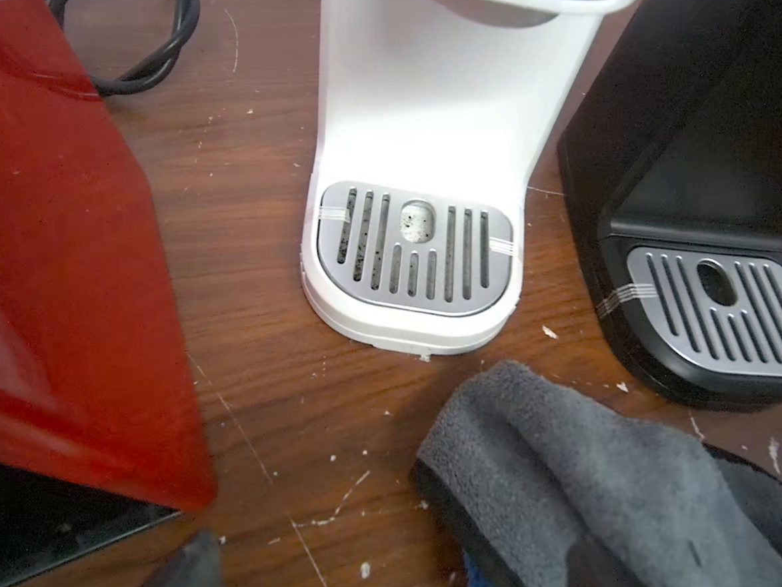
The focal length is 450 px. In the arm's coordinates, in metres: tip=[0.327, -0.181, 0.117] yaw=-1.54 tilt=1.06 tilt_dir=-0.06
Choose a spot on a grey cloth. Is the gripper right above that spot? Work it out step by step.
Grey cloth: at (555, 470)
Spot straight below the gripper: (347, 556)
Gap right in the picture ≈ 0.062 m
Gap up in the picture ≈ 0.020 m
Picture right, in the arm's axes = (cos(yaw), sin(yaw)) = (cos(-1.54), sin(-1.54)) = (0.031, -1.000)
Picture up, in the arm's axes = (-sin(yaw), cos(yaw)) = (1.000, 0.031)
Move = gap right × picture right + gap up × picture up = 0.062 × (0.031, -1.000) + 0.020 × (1.000, 0.031) = (0.022, -0.061) m
Target = tip + move = (0.327, -0.181) + (0.022, -0.061) = (0.349, -0.242) m
Distance to move = √(0.022² + (-0.061)²) = 0.065 m
Lined up (within 0.02 m)? 0.065 ≥ 0.02, so no
